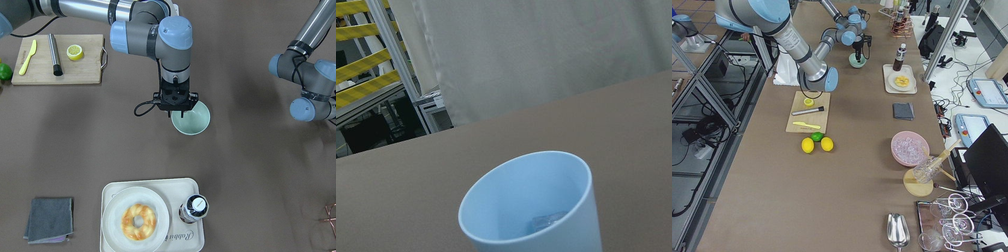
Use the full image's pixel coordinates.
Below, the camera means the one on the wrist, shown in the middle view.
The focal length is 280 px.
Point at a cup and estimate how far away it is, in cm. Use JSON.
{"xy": [534, 204], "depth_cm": 19.8}
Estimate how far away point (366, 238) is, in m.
0.309
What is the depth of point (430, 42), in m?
1.117
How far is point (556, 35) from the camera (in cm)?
107.2
